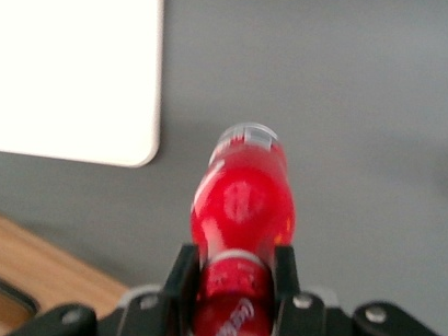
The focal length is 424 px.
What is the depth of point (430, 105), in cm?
49.4
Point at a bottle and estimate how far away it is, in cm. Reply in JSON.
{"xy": [241, 209], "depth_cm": 17.0}
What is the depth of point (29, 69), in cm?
52.4
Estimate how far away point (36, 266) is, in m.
0.529
